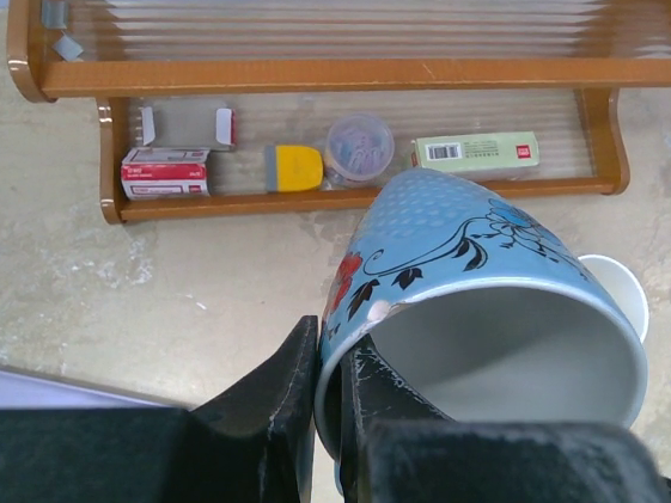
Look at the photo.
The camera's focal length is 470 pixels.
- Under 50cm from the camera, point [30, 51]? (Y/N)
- Y
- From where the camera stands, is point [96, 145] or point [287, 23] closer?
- Point [287, 23]
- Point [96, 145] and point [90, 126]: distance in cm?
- Around 2.0cm
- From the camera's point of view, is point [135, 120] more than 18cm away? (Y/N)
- Y
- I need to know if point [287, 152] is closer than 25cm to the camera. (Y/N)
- N
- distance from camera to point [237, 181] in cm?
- Around 44.4cm
